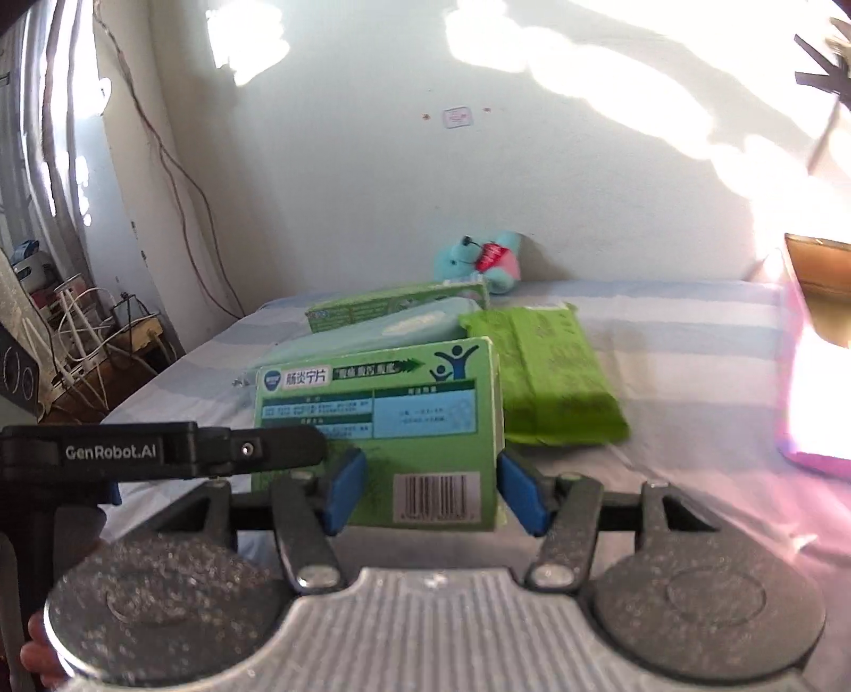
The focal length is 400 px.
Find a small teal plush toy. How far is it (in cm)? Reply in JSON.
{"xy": [492, 258], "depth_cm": 42.9}
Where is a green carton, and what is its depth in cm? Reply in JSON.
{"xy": [356, 309], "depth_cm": 41.1}
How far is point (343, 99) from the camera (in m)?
0.43
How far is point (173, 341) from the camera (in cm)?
66.0
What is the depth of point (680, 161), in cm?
32.6
